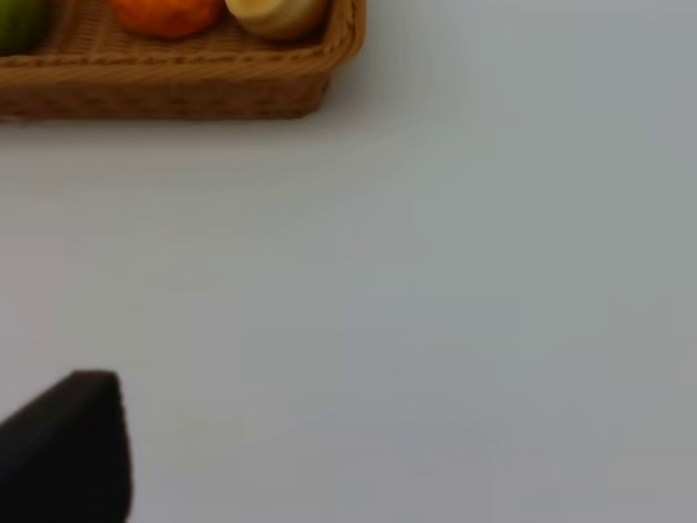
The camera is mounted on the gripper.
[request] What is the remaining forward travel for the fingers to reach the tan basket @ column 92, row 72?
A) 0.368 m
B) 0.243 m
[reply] A)
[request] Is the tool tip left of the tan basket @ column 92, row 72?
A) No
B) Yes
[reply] A)
